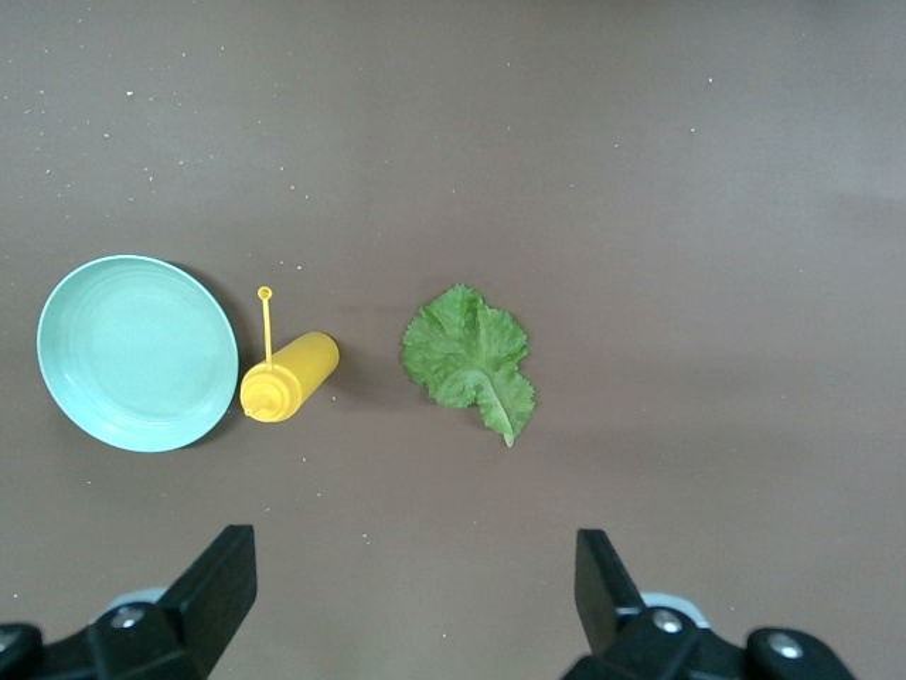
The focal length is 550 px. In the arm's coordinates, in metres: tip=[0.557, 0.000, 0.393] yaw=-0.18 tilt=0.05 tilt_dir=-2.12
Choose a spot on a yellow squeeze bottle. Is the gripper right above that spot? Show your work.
Yellow squeeze bottle: pixel (278, 386)
Spot straight below the gripper: (448, 339)
Error right in the picture ~ -0.126 m
Error up in the picture ~ -0.011 m
Picture right, in the arm's axes = (cos(yaw), sin(yaw)) = (cos(-0.18), sin(-0.18)) = (0.984, -0.179)
Picture up, in the arm's axes = (-sin(yaw), cos(yaw)) = (0.179, 0.984)
Move = error right * picture right + error up * picture up = -0.126 * (0.984, -0.179) + (-0.011) * (0.179, 0.984) = (-0.126, 0.012) m
Goal = tip + move = (0.557, 0.000) + (-0.126, 0.012) = (0.431, 0.012) m
Length of the move = sqrt((-0.126)**2 + 0.012**2) = 0.127 m
Lined up (within 0.02 m)? 0.127 >= 0.02, so no
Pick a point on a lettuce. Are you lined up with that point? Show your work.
Lettuce: pixel (463, 346)
Spot straight below the gripper: (448, 339)
Error right in the picture ~ 0.014 m
Error up in the picture ~ -0.007 m
Picture right, in the arm's axes = (cos(yaw), sin(yaw)) = (cos(-0.18), sin(-0.18)) = (0.984, -0.179)
Picture up, in the arm's axes = (-sin(yaw), cos(yaw)) = (0.179, 0.984)
Move = error right * picture right + error up * picture up = 0.014 * (0.984, -0.179) + (-0.007) * (0.179, 0.984) = (0.013, -0.009) m
Goal = tip + move = (0.557, 0.000) + (0.013, -0.009) = (0.570, -0.009) m
Length of the move = sqrt(0.013**2 + (-0.009)**2) = 0.016 m
Lined up (within 0.02 m)? 0.016 < 0.02, so yes
